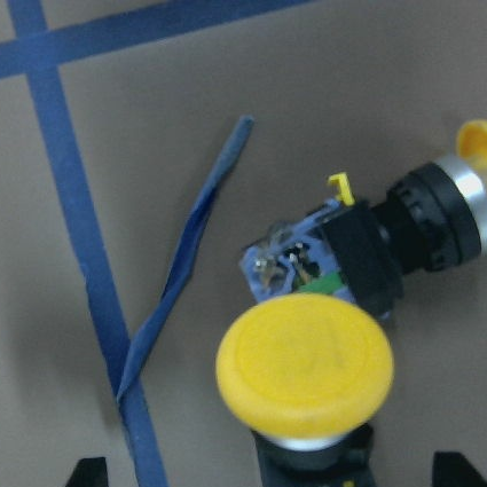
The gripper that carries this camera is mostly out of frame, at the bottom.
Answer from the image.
the yellow button at <304, 361> vertical offset from gripper line, gripper frame: 1.7 inches up
